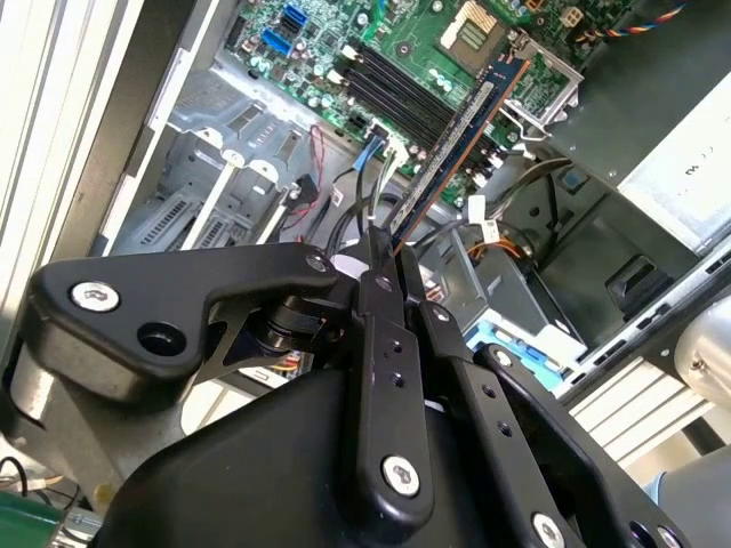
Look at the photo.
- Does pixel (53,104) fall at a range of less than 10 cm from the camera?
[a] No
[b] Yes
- a
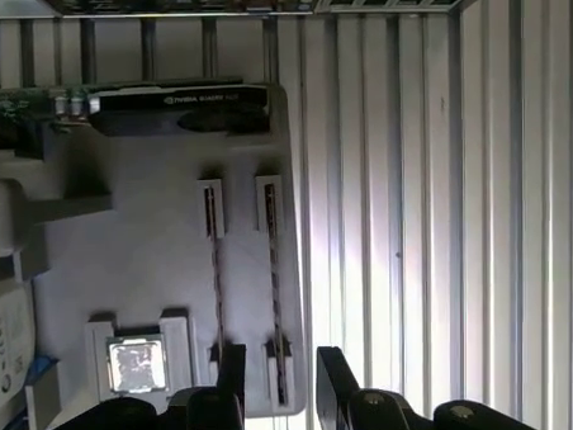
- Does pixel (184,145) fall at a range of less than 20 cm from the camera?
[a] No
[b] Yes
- a
